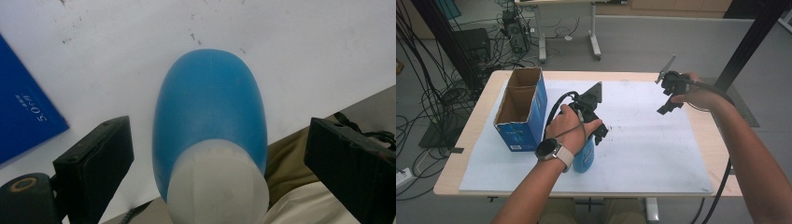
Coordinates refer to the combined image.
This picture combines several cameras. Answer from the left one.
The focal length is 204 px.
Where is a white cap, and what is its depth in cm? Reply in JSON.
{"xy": [218, 186], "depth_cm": 5.8}
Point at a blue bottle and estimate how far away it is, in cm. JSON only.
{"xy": [210, 112], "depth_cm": 6.8}
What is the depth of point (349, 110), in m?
0.937
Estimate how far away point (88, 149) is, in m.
0.069
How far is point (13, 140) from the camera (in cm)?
17.8
